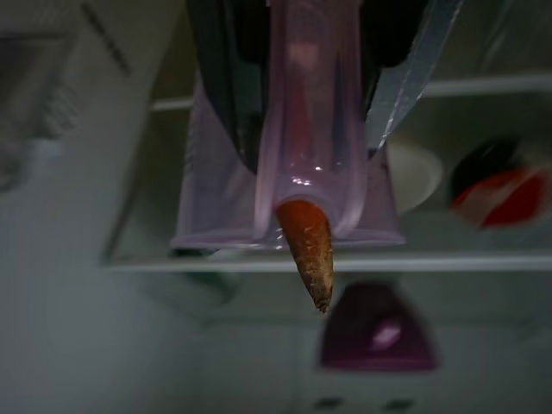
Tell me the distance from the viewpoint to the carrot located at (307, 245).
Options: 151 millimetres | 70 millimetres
70 millimetres
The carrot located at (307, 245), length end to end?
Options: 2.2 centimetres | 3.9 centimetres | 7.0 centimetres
2.2 centimetres
